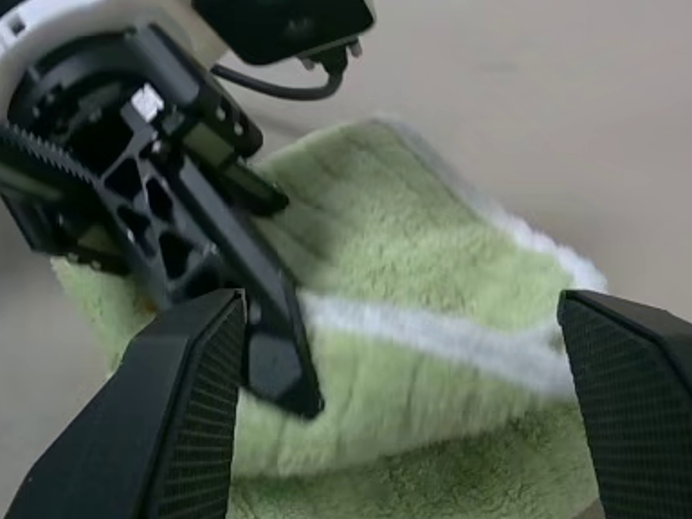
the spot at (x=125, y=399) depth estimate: 0.071 m
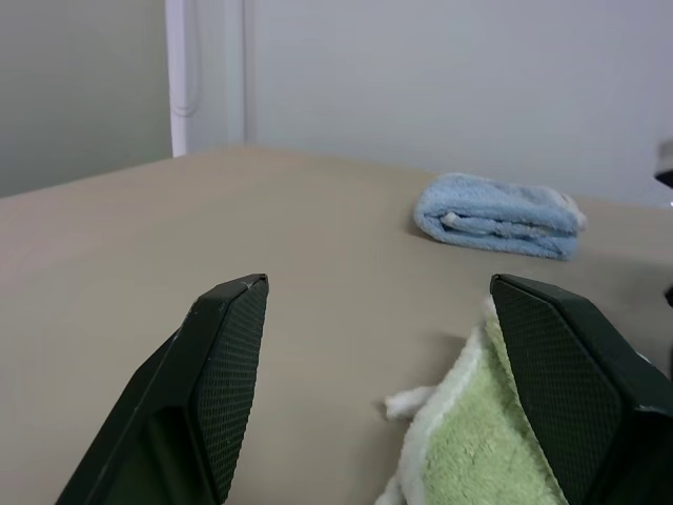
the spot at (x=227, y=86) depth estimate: 0.983 m
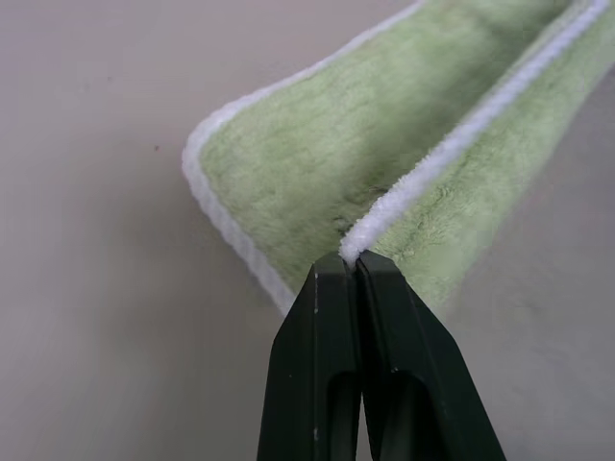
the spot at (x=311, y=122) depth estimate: 0.169 m
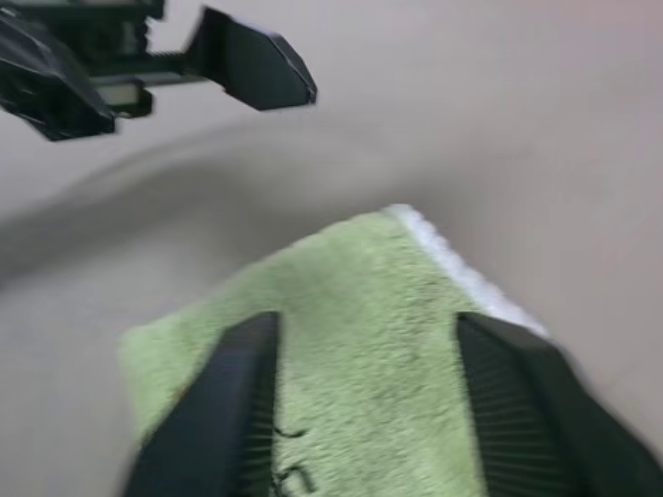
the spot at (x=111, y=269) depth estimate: 0.274 m
